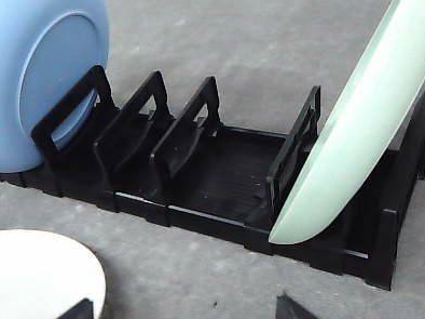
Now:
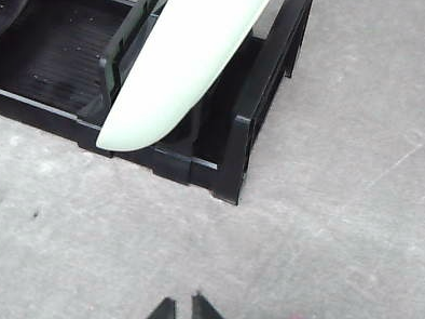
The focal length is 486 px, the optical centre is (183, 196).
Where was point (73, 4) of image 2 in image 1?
[230, 141]
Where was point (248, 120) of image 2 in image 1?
[394, 212]
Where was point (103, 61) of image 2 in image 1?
[268, 178]
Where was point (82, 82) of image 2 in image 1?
[242, 198]
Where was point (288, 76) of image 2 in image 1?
[421, 178]
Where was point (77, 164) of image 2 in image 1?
[244, 262]
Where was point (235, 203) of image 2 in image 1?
[388, 289]
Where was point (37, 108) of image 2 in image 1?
[212, 220]
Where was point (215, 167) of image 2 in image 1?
[366, 256]
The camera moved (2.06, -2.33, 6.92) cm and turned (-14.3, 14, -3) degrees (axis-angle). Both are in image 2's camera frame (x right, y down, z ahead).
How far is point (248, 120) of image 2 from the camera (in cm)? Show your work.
Match in image 1: (394, 212)
Lens distortion: small
Corrected for the turn = (394, 212) rotated by (14.3, -14, 3) degrees = (268, 99)
Shift in y = 99 - 120 = -21 px
Pixels from centre = 99 - 196 = -97 px
Depth = (focal length * move down - pixels from centre * move ahead) / shift = (486 * (-2.33) - (-97) * 6.92) / (-21) = (-1132.38 - (-671.24)) / (-21) = -461.14 / (-21) = 22.0 cm
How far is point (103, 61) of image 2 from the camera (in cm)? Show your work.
Match in image 1: (268, 178)
Lens distortion: small
Corrected for the turn = (268, 178) rotated by (14.3, -14, 3) degrees = (153, 55)
Shift in x = 153 - 103 = 50 px
Pixels from centre = 153 - 183 = -30 px
Depth = (focal length * move right - pixels from centre * move ahead) / shift = (486 * 2.06 - (-30) * 6.92) / 50 = (1001.16 - (-207.6)) / 50 = 1208.76 / 50 = 24.2 cm
